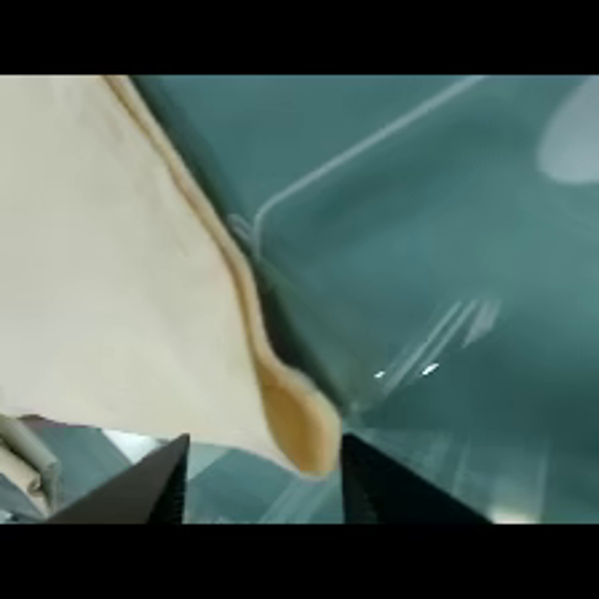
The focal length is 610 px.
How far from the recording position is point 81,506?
0.138 metres

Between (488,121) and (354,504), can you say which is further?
(354,504)

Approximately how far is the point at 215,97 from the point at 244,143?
0.45 inches

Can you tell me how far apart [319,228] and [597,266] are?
0.057 metres

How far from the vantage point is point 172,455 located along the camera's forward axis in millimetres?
173

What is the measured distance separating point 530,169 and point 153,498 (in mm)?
108

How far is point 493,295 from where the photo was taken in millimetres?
124

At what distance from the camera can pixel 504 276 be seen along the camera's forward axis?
12.0 centimetres

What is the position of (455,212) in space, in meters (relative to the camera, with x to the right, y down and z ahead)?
(0.037, -0.023, 0.116)

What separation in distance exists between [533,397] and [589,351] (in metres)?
0.020

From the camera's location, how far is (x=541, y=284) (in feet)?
0.380

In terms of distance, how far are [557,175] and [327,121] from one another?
1.70 inches

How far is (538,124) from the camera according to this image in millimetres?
97

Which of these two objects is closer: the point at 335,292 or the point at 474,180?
the point at 474,180

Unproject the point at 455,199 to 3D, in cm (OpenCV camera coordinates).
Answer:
(3.7, -2.5, 11.5)

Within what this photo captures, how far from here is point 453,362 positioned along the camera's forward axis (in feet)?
0.470

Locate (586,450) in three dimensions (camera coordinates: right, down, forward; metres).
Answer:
(0.072, 0.026, 0.135)

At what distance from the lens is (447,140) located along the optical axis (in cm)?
10.8

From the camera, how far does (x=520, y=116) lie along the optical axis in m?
0.098

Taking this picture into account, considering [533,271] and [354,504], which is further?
[354,504]

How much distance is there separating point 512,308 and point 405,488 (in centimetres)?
5.3
